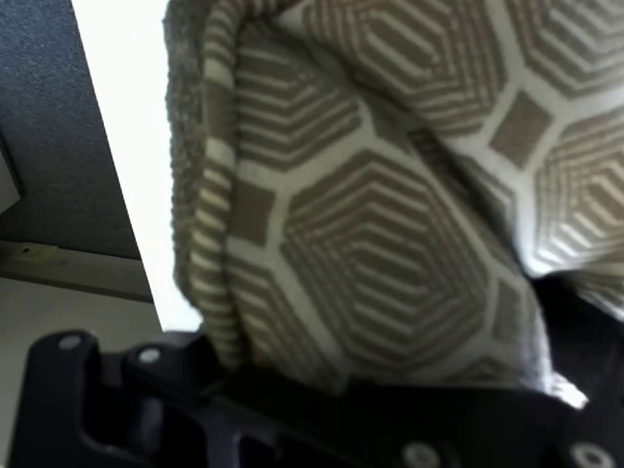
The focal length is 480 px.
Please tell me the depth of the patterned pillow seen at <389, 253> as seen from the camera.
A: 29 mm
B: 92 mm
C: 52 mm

B

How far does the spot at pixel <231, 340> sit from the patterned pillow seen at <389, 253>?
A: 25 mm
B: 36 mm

B

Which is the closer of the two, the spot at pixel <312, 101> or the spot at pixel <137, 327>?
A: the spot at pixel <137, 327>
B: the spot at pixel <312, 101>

B

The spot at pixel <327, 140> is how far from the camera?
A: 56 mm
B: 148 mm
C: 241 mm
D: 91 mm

D

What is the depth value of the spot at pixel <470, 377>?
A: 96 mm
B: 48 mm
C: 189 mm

A

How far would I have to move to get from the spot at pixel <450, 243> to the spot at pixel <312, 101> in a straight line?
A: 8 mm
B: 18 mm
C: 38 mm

C

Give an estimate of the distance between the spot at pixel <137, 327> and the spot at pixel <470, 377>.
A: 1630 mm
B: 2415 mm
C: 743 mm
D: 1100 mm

D

